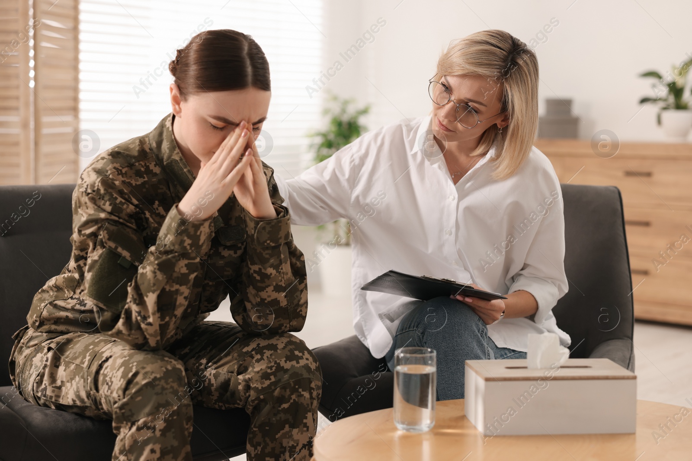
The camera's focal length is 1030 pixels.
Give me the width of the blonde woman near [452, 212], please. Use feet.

1.8 feet

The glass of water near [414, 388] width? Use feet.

0.2 feet

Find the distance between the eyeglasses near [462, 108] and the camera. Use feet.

6.3 feet

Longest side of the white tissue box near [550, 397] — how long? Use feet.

0.8 feet

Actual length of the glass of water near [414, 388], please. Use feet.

0.4 feet

